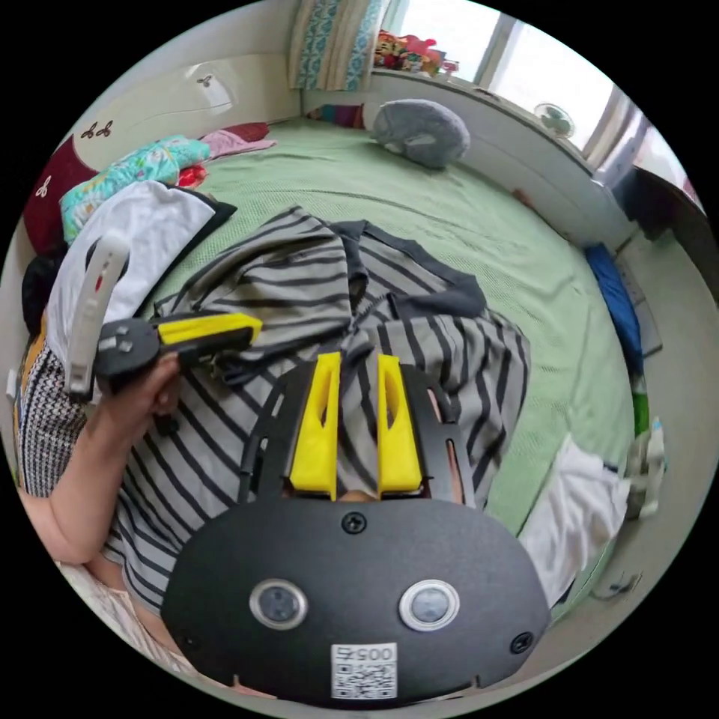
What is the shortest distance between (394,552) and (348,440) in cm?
15.6

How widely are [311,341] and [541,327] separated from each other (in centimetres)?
43.8

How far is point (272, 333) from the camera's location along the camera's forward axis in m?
0.251

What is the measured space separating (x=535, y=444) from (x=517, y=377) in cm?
11.0

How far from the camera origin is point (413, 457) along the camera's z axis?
0.223 feet

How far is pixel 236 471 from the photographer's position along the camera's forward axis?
19.5cm

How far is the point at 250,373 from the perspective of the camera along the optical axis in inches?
9.21

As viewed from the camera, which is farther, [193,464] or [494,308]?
[494,308]

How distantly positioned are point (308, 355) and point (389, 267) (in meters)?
0.191

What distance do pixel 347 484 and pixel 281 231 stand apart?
370 millimetres

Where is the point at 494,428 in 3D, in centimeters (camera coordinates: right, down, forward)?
(15.0, 7.1, 20.3)

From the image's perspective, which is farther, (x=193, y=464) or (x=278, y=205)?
(x=278, y=205)

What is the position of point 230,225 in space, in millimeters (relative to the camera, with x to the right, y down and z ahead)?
(-266, -281, 319)

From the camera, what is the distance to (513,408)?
22.9 centimetres

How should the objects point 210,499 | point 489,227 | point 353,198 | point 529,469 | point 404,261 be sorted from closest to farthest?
point 210,499, point 529,469, point 404,261, point 353,198, point 489,227

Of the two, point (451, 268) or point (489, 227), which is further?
point (489, 227)

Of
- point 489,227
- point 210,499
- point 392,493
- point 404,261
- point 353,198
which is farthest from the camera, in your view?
point 489,227

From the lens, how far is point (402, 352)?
0.768 ft

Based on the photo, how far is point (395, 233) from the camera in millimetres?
360

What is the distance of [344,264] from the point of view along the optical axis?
28.3 centimetres

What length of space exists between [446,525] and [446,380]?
0.661ft

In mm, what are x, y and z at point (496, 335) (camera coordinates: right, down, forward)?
(197, -43, 270)

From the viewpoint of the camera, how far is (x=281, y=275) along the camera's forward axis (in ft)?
0.897
